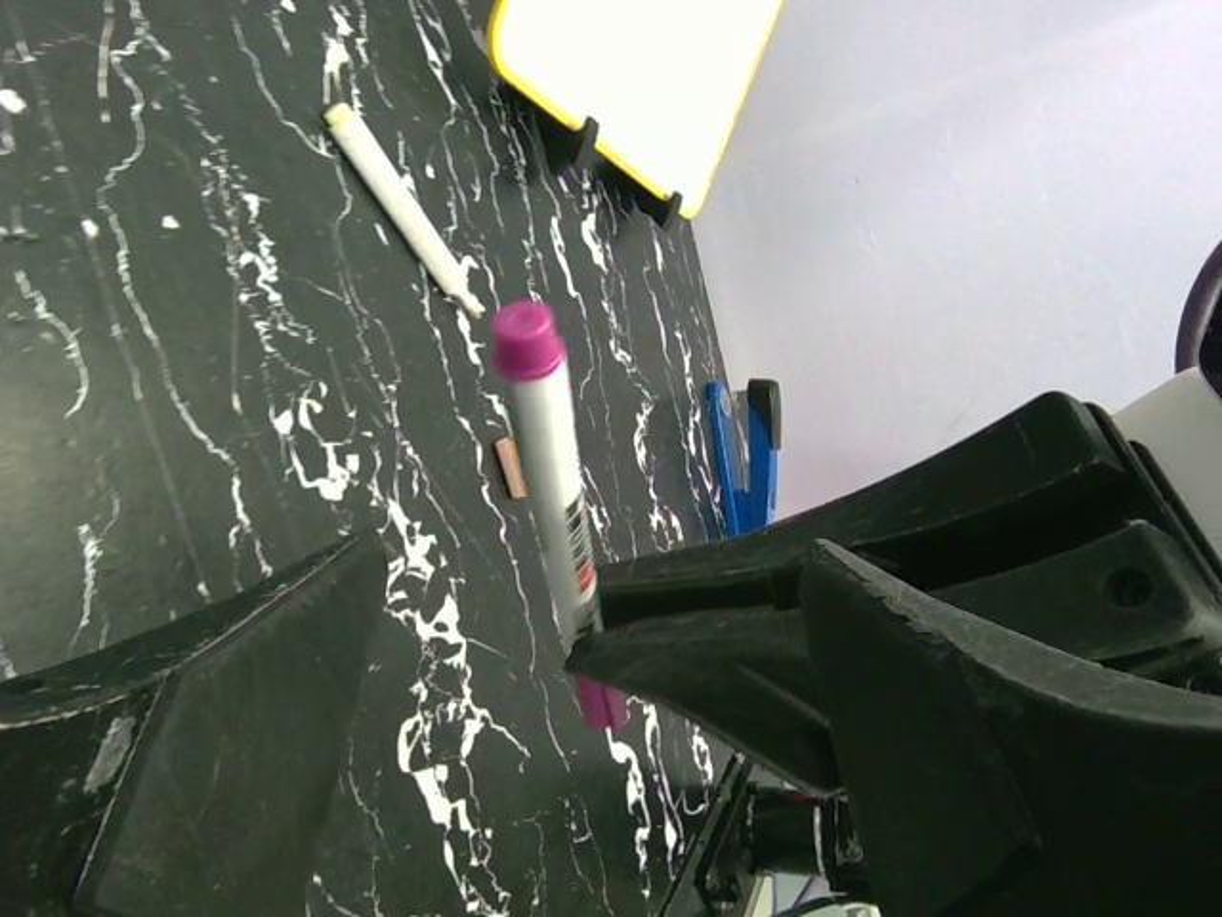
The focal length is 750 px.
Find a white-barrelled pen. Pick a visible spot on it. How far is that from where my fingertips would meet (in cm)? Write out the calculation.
Where the fingertips would meet: pixel (588, 559), depth ≈ 14.9 cm
White-barrelled pen: pixel (346, 125), depth ≈ 30.8 cm
Ahead = object depth - fingertip depth = 30.8 - 14.9 = 15.9 cm
Right of the fingertips ≈ -10.2 cm
Down from the fingertips ≈ -15.9 cm
Distance = sqrt(ahead^2 + right^2 + down^2) = sqrt(15.9^2 + (-10.2)^2 + (-15.9)^2) = 24.7 cm
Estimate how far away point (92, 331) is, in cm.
21.3
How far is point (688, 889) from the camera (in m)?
0.487
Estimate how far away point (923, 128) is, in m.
0.664
